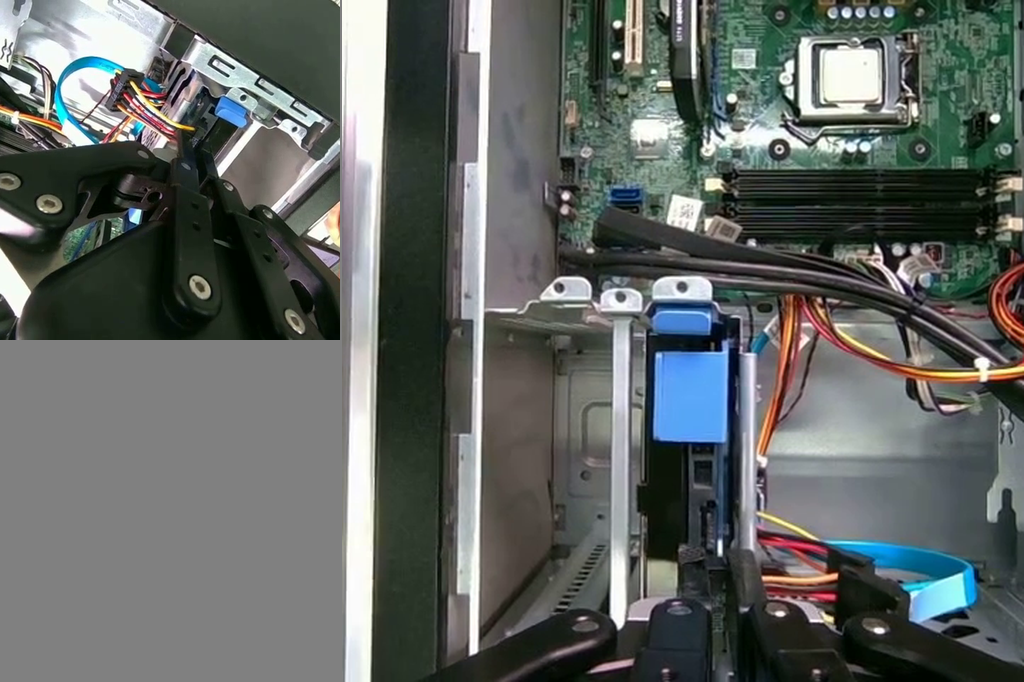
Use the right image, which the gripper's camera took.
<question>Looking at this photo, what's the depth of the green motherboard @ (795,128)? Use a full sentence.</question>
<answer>The depth of the green motherboard @ (795,128) is 307 mm.</answer>
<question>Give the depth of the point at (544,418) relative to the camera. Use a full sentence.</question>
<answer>The estimated depth of the point at (544,418) from the camera is 301 mm.</answer>
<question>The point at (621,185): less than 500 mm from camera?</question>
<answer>yes</answer>
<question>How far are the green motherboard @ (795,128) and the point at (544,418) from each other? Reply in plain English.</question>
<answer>Straight-line distance, the green motherboard @ (795,128) to the point at (544,418): 208 mm.</answer>
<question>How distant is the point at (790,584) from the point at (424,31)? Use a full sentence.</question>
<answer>Measured point to point, the point at (424,31) and the point at (790,584) are 187 mm apart.</answer>
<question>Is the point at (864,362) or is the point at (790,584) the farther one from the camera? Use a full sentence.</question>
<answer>Of the pair the point at (864,362) and the point at (790,584), the one farther out is the point at (864,362).</answer>
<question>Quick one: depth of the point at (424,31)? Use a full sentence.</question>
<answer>The photo places the point at (424,31) at a depth of 155 mm.</answer>
